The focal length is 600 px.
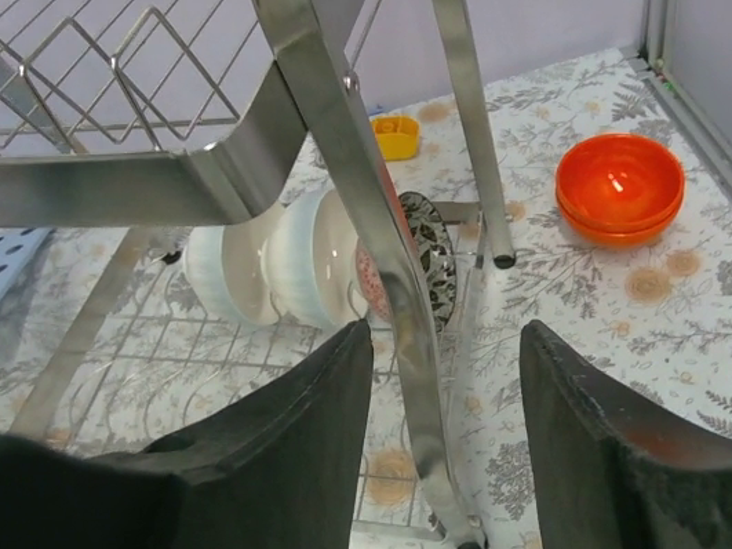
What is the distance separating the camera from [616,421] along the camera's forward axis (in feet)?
0.265

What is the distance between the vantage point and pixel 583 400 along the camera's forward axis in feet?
0.295

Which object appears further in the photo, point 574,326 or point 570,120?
point 570,120

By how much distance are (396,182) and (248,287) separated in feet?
0.835

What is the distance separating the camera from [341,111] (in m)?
0.199

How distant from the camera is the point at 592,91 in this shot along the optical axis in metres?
0.684

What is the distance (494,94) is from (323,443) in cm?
70.4

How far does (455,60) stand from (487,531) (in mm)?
335

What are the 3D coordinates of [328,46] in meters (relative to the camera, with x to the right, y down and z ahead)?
(-0.011, -0.071, 0.186)

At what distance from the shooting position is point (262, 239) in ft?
1.628

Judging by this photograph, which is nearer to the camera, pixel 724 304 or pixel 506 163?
pixel 724 304

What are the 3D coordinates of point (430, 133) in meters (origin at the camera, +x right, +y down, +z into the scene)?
(0.080, -0.172, 0.718)

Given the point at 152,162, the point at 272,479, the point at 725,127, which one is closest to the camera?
the point at 272,479

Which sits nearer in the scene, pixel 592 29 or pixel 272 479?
pixel 272 479

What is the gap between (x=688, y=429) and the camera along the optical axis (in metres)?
0.078

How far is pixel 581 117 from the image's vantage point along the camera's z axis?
2.176ft

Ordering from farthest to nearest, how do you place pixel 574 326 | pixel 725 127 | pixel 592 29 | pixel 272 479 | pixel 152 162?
pixel 592 29 → pixel 725 127 → pixel 574 326 → pixel 152 162 → pixel 272 479

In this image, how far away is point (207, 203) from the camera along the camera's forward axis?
7.52 inches

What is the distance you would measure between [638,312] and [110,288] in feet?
1.816

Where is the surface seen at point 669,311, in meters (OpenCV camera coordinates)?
(0.264, 0.032, 0.489)

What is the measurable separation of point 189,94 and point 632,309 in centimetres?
55.7

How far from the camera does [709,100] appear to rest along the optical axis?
62.8cm

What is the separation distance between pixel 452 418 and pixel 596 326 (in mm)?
149
